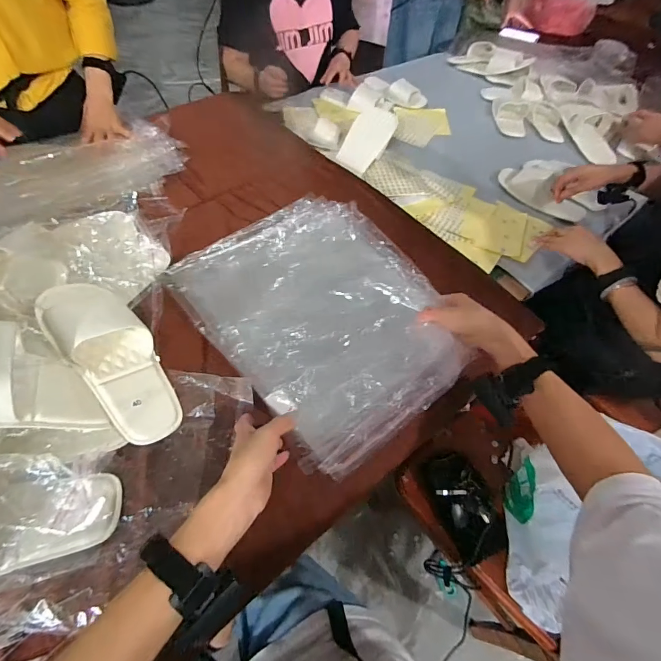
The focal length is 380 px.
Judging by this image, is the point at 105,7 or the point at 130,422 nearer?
the point at 130,422

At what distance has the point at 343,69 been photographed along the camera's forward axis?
121.5 cm

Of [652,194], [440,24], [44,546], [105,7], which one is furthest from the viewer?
[440,24]

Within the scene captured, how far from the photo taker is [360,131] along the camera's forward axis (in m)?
1.003

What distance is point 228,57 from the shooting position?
1.222 m

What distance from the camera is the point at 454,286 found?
0.677 metres

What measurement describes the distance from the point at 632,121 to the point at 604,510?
54.82 inches

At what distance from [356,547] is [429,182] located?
1.058 metres

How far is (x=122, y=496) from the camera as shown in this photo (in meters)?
0.447

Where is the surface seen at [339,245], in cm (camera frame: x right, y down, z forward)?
(1.5, -14.3, 63.9)

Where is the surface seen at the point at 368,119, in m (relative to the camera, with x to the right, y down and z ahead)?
(0.102, -0.564, 1.011)

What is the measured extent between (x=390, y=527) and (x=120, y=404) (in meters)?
0.963

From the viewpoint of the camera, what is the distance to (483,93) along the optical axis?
4.483 feet

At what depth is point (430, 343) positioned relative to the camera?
21.30 inches

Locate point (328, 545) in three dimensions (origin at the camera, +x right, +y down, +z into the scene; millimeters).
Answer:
(-5, 626, 1103)

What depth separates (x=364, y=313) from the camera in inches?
22.68

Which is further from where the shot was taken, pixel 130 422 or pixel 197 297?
pixel 197 297

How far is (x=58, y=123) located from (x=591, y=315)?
1.340m

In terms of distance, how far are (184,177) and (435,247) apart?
52.8 centimetres

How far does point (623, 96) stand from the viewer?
1226 millimetres

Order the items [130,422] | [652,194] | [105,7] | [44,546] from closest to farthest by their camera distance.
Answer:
[44,546]
[130,422]
[105,7]
[652,194]

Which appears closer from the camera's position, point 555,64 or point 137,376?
point 137,376

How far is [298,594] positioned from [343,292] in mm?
478
